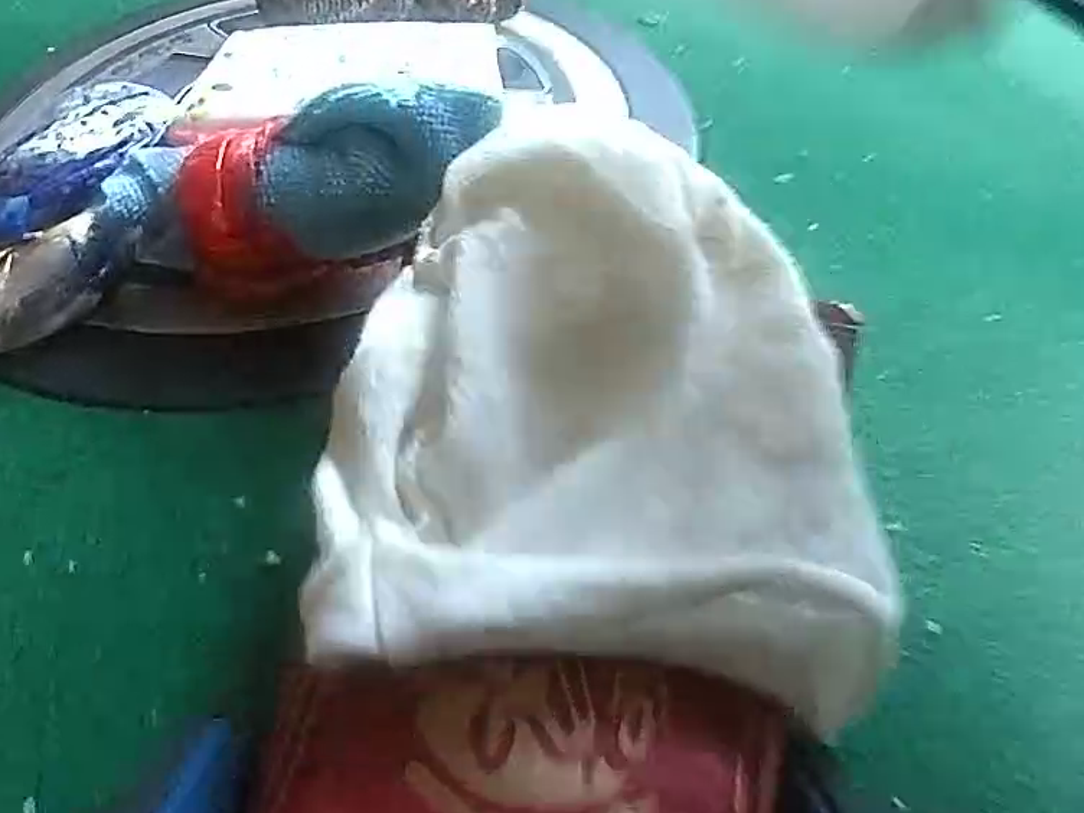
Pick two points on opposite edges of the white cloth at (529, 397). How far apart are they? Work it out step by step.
Actual size ≈ 6.8 cm
Edge pixels: (344, 370), (855, 445)
Apparent size = √((855 − 344)² + (445 − 370)²) = 516 px
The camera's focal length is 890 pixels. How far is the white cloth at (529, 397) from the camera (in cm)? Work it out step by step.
Depth = focal length × actual size / apparent size = 890 × 6.8 / 516 = 11.7 cm
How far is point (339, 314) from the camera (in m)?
0.184
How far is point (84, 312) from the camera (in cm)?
17.7
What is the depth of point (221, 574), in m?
0.156
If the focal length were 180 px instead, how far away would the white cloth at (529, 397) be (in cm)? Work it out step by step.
Depth = focal length × actual size / apparent size = 180 × 6.8 / 516 = 2.4 cm
